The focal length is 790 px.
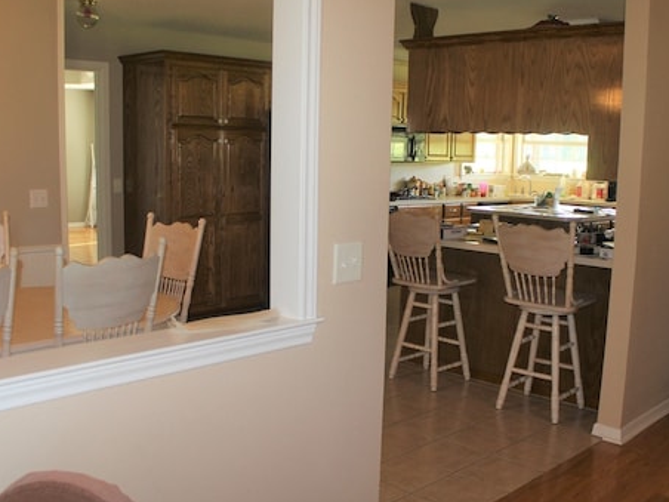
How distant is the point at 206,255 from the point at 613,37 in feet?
11.4

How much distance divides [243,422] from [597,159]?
3266mm

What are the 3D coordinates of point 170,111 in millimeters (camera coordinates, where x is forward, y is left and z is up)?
(6163, 1270, 1080)

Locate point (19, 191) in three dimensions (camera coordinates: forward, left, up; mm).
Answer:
(4902, 1940, 365)

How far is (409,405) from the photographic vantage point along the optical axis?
4.52 metres

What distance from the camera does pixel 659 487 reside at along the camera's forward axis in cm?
350

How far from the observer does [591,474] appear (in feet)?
11.9

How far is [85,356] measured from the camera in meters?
1.92

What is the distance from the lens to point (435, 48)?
215 inches

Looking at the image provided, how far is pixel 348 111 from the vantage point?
7.90 ft

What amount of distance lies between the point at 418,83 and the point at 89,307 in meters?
3.50

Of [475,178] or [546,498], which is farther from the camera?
[475,178]

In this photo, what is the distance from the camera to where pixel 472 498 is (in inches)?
133

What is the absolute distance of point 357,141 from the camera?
2.45 metres

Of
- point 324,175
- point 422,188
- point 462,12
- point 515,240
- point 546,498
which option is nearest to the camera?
point 324,175

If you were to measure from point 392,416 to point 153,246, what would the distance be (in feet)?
5.23

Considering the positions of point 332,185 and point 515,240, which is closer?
point 332,185

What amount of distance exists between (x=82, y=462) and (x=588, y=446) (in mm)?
2848

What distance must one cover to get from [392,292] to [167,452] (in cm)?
610

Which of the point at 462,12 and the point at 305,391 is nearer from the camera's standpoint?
the point at 305,391

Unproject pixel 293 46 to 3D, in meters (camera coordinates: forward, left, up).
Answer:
(2.29, 0.12, 0.59)

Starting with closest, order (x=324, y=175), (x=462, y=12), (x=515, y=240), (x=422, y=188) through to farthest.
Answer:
(x=324, y=175), (x=515, y=240), (x=462, y=12), (x=422, y=188)

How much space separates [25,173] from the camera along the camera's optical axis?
4.92 metres
